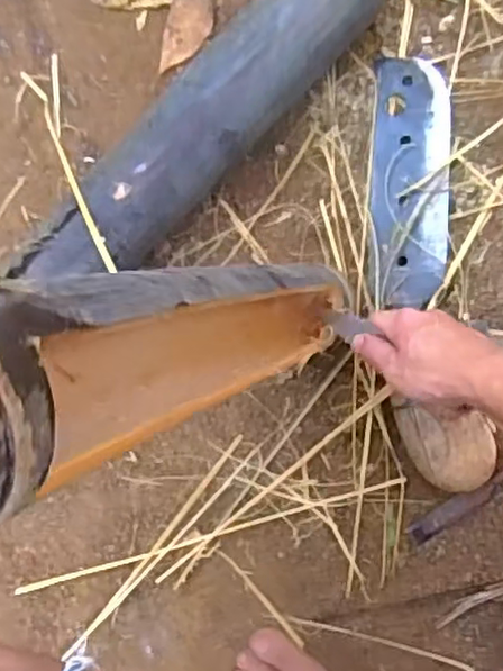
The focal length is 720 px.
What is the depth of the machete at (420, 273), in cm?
63.1
